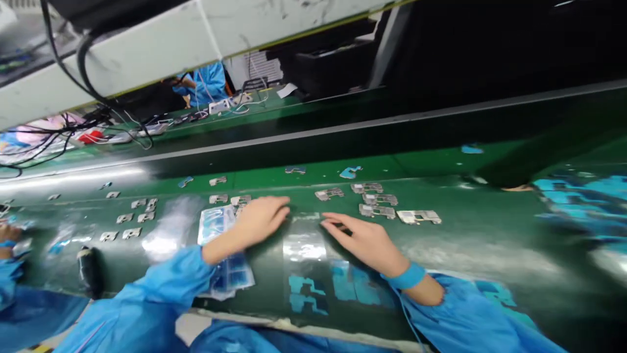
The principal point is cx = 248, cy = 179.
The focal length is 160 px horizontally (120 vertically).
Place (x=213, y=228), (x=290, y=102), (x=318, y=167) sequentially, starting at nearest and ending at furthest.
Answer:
(x=213, y=228), (x=318, y=167), (x=290, y=102)

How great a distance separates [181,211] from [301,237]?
0.396 metres

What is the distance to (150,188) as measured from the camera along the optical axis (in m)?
0.686

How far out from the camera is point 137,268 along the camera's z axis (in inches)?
17.32

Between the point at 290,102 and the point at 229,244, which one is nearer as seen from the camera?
the point at 229,244

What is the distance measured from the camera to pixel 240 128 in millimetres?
1340

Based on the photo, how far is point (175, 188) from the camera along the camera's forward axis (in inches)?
25.12

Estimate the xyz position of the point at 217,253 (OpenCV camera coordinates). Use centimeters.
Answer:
(-6.0, 18.8, 29.8)

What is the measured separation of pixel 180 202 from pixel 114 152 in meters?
1.196

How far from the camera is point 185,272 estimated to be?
0.268 m

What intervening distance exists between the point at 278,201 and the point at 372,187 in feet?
0.905

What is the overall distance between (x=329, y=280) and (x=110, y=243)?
2.229ft

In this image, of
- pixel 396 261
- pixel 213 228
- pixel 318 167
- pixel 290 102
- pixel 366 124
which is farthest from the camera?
pixel 290 102

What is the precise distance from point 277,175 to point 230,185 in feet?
0.564

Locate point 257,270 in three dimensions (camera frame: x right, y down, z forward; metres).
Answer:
(0.021, 0.273, 0.355)

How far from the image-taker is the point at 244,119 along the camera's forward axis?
90.8cm

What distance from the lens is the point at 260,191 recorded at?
19.93 inches

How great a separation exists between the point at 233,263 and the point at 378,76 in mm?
1106

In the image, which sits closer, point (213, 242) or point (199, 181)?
point (213, 242)

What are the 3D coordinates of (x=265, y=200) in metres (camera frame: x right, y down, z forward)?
(0.040, 0.063, 0.355)

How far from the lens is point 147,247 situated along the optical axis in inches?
19.02

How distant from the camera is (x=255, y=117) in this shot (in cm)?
89.8

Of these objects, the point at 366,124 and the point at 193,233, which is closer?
the point at 193,233
